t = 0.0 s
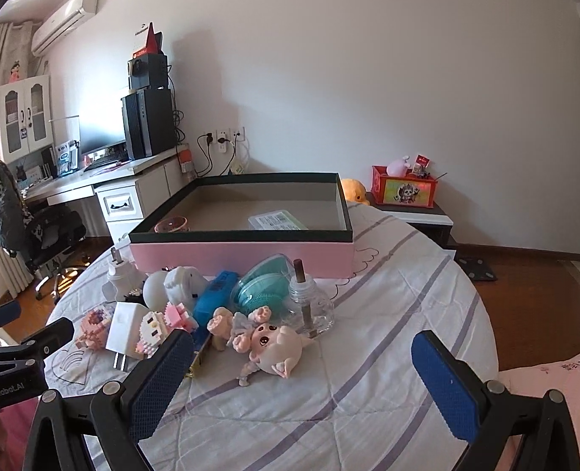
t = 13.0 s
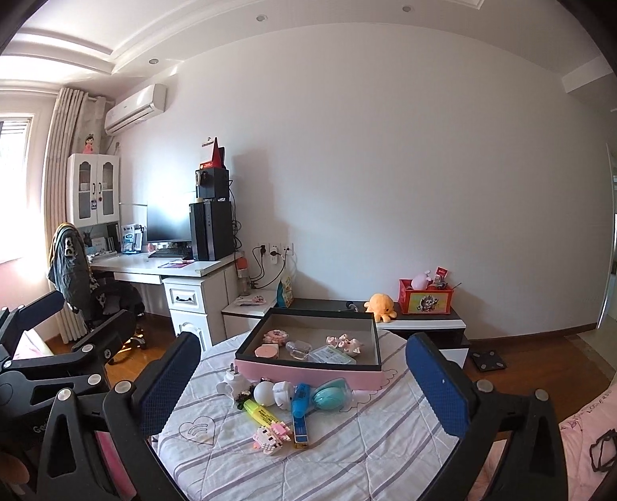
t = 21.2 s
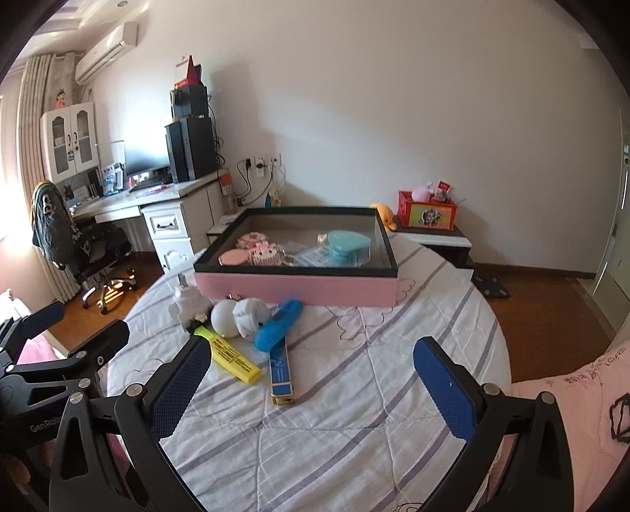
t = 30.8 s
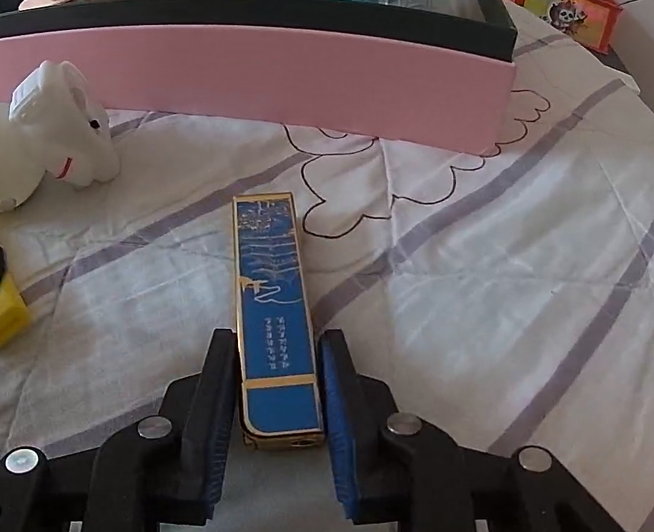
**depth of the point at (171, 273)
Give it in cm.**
13.6cm

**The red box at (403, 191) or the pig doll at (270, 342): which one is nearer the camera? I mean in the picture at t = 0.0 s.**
The pig doll

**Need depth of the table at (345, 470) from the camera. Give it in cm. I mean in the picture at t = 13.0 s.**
22.1cm

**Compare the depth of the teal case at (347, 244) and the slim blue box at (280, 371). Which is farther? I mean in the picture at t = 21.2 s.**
The teal case

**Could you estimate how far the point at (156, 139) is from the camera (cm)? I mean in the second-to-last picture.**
121.9cm

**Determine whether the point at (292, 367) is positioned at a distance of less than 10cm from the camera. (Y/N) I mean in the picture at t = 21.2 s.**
N

